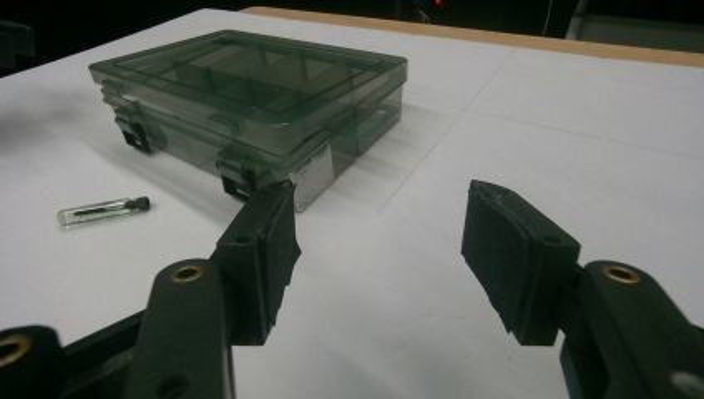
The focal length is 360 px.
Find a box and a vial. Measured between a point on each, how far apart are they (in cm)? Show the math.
Box: pixel (284, 112), depth ≈ 18.4 cm
Vial: pixel (123, 206), depth ≈ 22.0 cm
Offset across the image ≈ 11.6 cm
Depth offset = 22.0 − 18.4 = 3.6 cm
Straight-line distance = √(offset across the image² + depth offset²) = √(11.6² + 3.6²) = 12.1 cm
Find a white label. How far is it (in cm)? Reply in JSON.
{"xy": [311, 175], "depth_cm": 20.6}
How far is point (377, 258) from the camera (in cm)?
18.5
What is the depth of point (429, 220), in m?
0.202
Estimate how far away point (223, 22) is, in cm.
52.9
